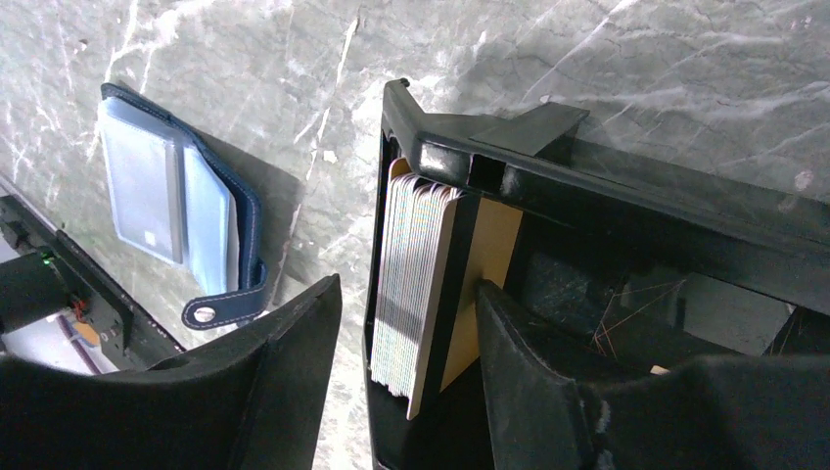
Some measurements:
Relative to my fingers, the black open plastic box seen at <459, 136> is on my right.
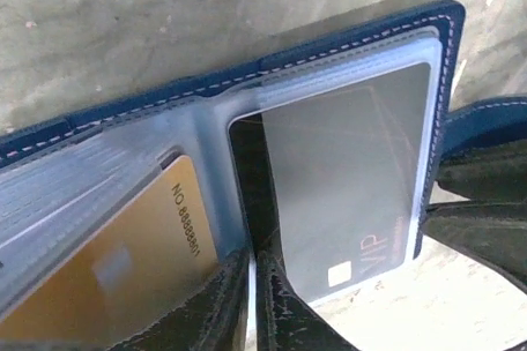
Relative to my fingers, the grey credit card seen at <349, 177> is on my right.
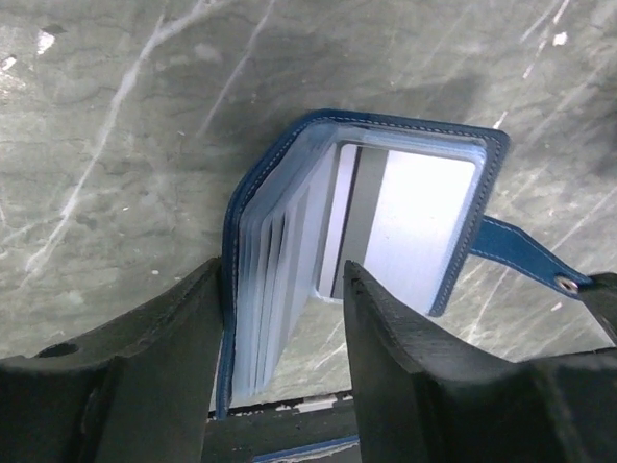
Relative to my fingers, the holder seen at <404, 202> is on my right.
